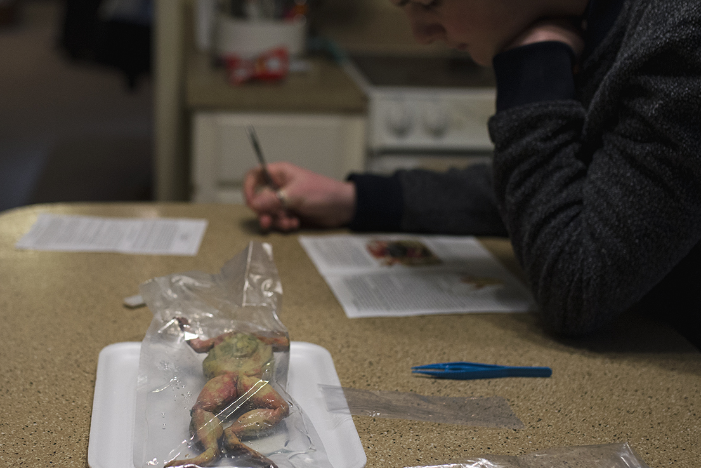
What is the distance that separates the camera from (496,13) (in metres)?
1.16

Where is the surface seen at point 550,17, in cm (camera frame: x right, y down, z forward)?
(24, -27, 120)

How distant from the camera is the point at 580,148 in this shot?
1116mm

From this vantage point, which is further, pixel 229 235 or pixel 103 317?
pixel 229 235

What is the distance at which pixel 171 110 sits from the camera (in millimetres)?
2662

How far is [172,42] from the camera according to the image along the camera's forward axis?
263 cm

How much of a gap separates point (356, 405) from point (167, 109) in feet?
6.36

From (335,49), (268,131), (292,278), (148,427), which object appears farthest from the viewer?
(335,49)

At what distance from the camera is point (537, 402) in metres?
0.91

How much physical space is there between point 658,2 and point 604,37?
12 cm

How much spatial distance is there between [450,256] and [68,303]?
525mm

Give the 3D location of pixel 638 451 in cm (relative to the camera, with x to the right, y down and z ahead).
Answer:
(25, 19, 83)

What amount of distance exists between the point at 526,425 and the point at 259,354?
0.82 ft

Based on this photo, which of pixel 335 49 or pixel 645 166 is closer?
pixel 645 166

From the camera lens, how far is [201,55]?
102 inches

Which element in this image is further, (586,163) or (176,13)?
(176,13)

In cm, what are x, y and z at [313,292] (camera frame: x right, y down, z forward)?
(-5, 7, 114)

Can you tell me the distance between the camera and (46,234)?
1.28m

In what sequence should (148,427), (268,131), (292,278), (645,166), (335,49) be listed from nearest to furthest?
(148,427)
(645,166)
(292,278)
(268,131)
(335,49)

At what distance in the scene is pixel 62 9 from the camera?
7.43 meters

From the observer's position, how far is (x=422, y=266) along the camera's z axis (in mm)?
1252

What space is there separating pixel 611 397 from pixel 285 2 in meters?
1.84

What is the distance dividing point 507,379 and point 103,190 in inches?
136
